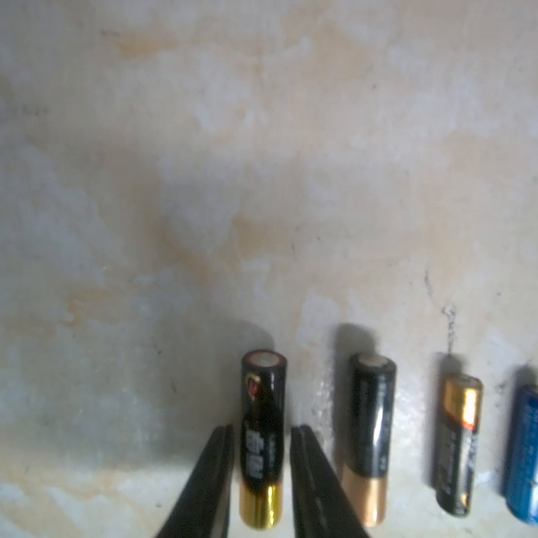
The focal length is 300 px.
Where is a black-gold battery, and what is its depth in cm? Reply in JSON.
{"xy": [264, 387], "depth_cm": 8.6}
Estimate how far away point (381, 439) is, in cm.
9.0
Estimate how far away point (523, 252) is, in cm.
9.7
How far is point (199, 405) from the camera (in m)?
0.099
